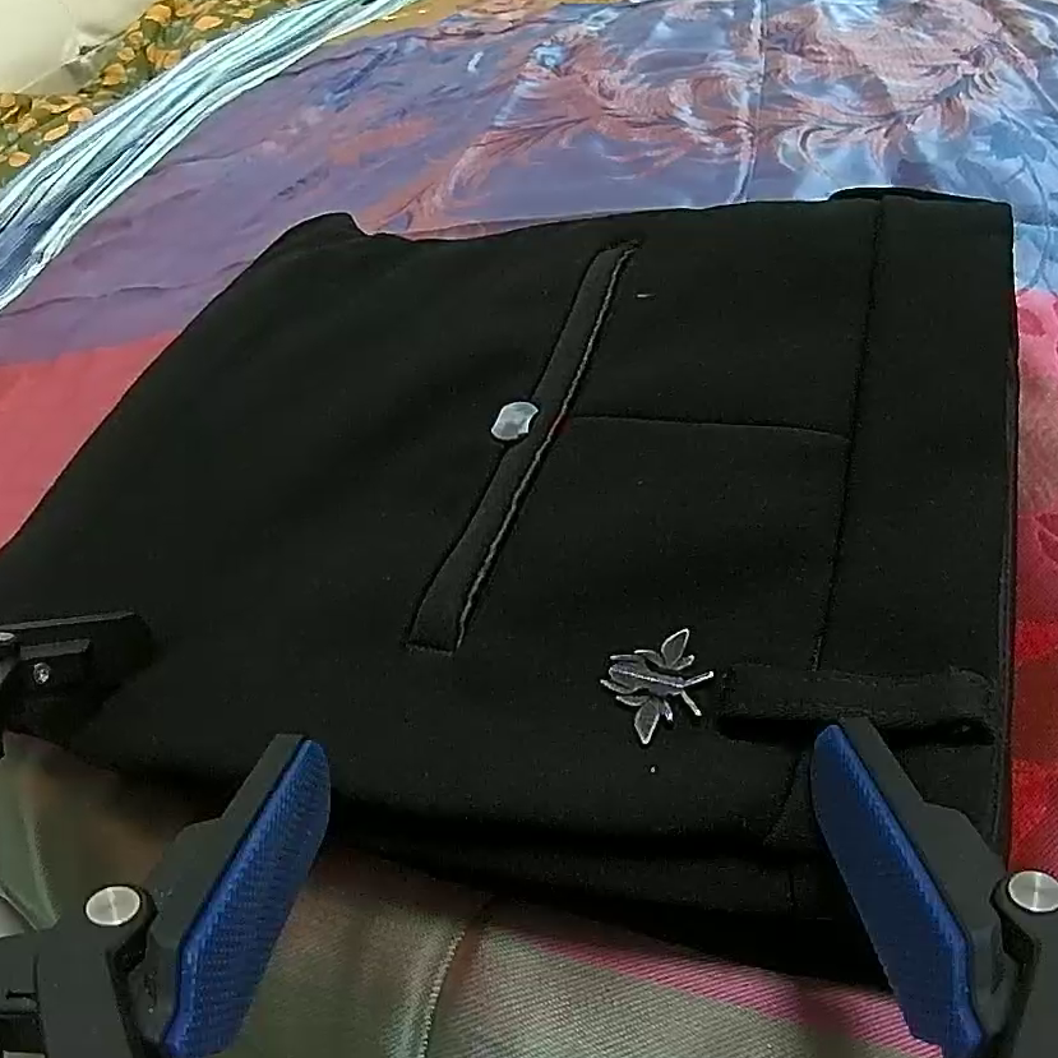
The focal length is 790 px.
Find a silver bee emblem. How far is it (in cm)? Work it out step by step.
Pixel: (655, 679)
Edges: (623, 705), (694, 666)
Size in pixels = sqrt((694 - 623)^2 + (705 - 666)^2) = 81 px
Real size: about 1.4 cm
Distance from the camera = focal length * real size / size in pixels = 790 * 1.4 / 81 = 13.7 cm
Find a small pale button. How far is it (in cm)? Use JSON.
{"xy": [514, 420], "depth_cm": 18.1}
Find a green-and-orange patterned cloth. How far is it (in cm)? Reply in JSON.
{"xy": [144, 41], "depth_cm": 93.6}
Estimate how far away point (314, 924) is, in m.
0.142
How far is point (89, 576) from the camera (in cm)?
20.3
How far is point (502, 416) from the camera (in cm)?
18.4
